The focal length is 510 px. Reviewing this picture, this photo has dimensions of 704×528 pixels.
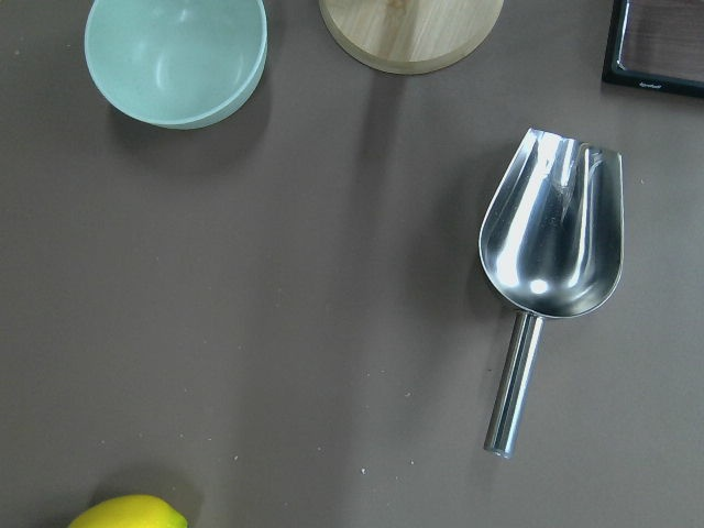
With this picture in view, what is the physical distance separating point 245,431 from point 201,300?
107 millimetres

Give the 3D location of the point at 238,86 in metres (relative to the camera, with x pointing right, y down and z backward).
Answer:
(-0.092, -0.141, -0.406)

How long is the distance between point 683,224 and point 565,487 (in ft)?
0.704

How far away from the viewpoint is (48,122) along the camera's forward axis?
426 millimetres

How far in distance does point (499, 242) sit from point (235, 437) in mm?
245

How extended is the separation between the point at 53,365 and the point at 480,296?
34.0 centimetres

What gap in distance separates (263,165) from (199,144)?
56 millimetres

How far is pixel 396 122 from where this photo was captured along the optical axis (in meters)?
0.406

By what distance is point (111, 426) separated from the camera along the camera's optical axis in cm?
39.6

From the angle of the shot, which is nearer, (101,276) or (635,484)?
(635,484)

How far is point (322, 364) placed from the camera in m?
0.390

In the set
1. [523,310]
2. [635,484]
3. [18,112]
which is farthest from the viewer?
[18,112]

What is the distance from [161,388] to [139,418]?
0.028 m

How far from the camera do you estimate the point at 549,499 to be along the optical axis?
0.369 m

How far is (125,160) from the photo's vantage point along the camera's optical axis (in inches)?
16.44

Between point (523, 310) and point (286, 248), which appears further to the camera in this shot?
point (286, 248)

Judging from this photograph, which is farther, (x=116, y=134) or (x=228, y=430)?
(x=116, y=134)

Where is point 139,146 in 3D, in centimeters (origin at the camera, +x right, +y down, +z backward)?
(-17.6, -9.5, -41.8)

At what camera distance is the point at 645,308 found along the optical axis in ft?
1.241

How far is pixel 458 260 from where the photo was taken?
0.391 metres

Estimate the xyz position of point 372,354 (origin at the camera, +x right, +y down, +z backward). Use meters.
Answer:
(0.015, 0.071, -0.389)

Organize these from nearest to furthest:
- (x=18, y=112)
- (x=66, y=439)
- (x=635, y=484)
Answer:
(x=635, y=484) < (x=66, y=439) < (x=18, y=112)

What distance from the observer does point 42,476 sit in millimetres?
396
